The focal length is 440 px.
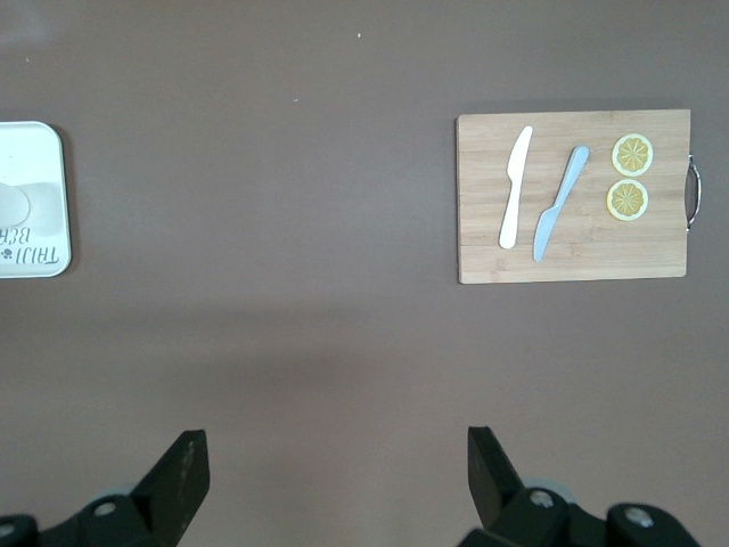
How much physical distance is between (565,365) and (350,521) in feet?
1.32

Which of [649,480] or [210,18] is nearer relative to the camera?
[210,18]

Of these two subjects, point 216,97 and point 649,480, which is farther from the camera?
point 649,480

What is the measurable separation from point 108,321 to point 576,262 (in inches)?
27.11

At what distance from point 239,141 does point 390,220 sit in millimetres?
243

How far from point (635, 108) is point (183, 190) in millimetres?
658

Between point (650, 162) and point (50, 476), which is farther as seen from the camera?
point (50, 476)

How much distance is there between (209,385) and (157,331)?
0.11 meters

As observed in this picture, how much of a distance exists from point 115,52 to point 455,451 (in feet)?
2.49

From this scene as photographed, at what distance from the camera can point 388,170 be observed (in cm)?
63.1

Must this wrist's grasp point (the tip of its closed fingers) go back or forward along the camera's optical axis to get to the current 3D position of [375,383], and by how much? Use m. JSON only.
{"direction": "forward", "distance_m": 0.489}

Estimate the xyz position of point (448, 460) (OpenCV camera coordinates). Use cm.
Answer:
(12.2, 28.0, 66.1)

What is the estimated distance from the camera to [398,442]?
65.9cm

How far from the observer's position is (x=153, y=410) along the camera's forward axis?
65.6 cm

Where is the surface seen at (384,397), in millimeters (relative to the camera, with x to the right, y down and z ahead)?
(25, 181, 654)

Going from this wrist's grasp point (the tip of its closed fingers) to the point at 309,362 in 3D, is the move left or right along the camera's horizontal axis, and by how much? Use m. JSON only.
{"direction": "left", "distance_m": 0.075}

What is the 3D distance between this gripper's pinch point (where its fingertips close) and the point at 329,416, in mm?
517

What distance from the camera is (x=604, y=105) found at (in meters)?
0.62

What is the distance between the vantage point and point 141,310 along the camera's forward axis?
64.6 centimetres

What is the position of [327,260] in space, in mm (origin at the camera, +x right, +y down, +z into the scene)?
(-58, -22, 640)

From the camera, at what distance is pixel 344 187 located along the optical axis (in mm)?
633

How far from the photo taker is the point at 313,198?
2.081 feet

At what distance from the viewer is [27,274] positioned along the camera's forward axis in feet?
2.10

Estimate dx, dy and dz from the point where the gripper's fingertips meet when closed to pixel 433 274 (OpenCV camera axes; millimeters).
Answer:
(107, -62, 478)

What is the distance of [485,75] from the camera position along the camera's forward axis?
0.62 metres
